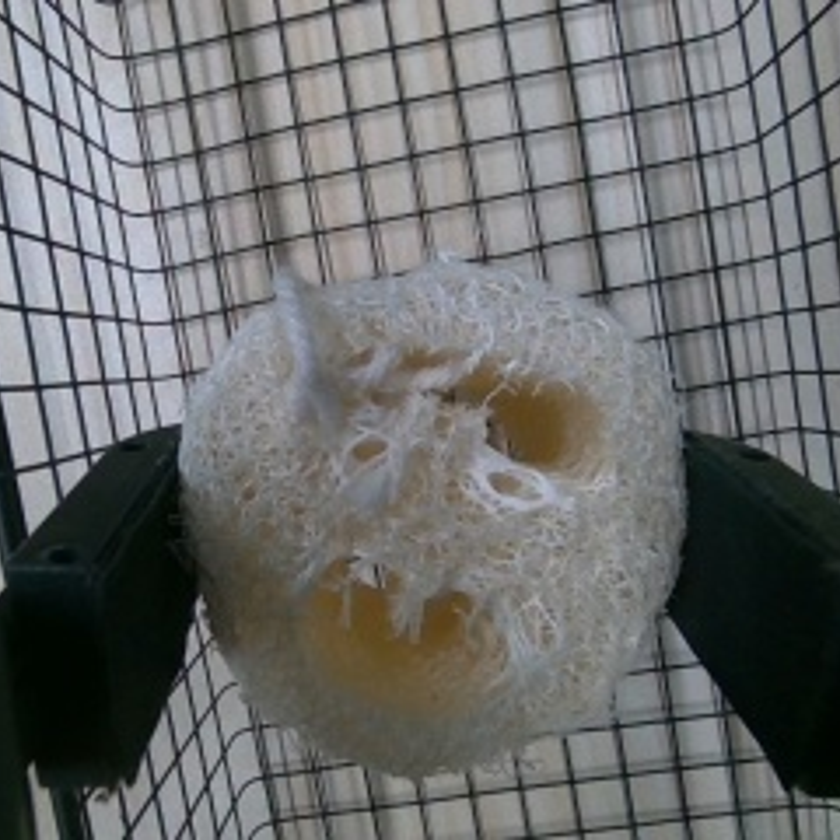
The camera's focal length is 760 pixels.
Edge to edge, how wide is the loofah sponge? Roughly is fine.
=> 0.05 m
